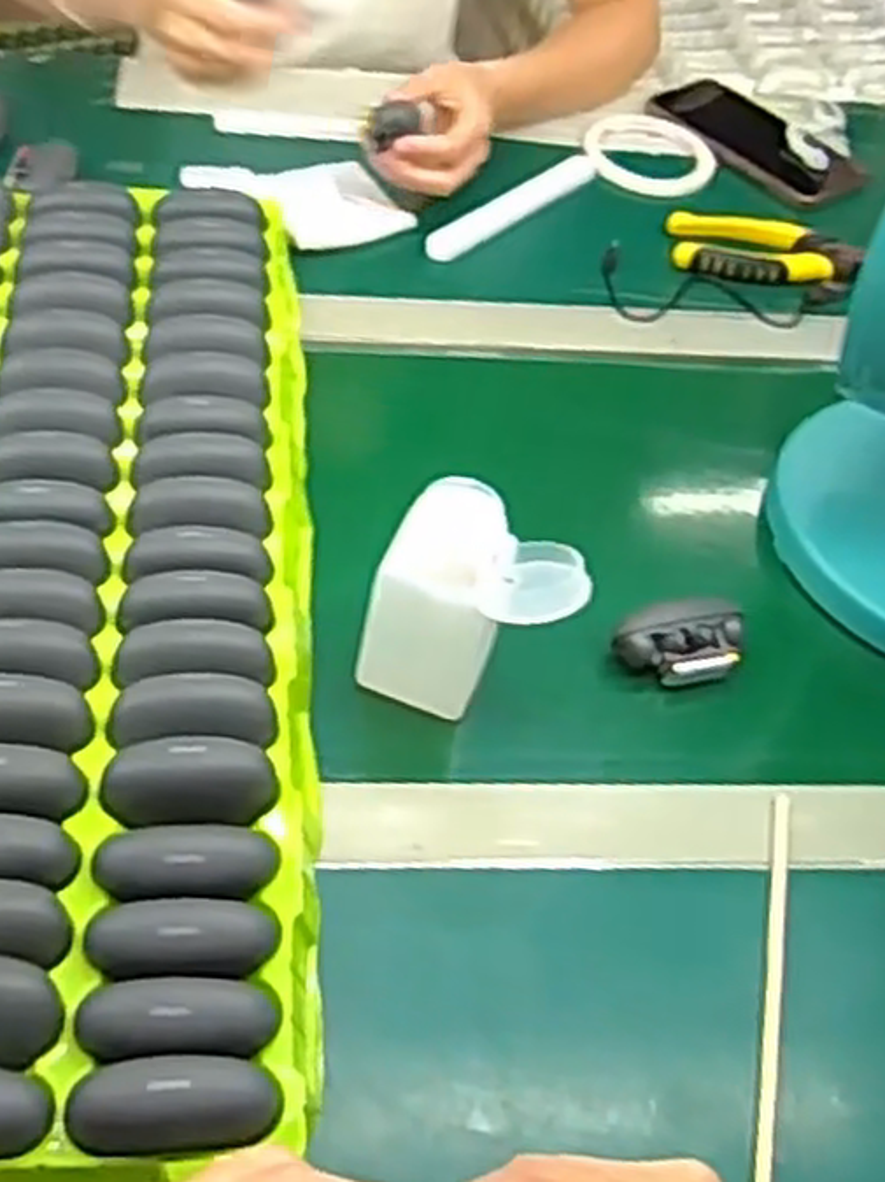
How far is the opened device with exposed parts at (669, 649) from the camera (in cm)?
59.7
